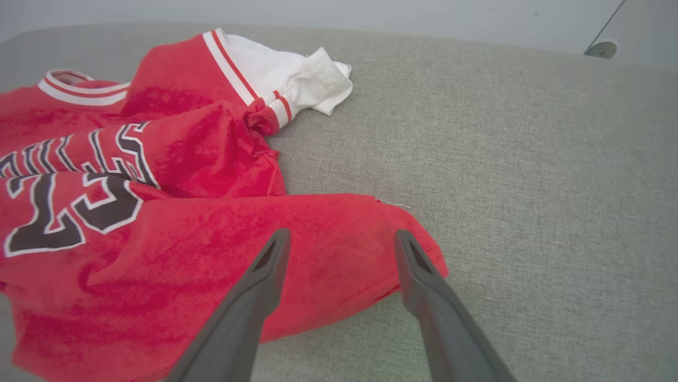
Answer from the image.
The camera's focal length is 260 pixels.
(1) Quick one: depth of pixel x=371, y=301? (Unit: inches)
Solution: 5.6 in
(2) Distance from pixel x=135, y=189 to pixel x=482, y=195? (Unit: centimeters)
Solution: 23.8 cm
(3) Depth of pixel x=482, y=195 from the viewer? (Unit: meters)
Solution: 0.185 m
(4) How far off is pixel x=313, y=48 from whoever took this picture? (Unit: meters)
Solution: 0.278 m
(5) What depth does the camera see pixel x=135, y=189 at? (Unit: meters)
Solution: 0.174 m
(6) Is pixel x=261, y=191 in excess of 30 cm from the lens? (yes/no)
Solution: No
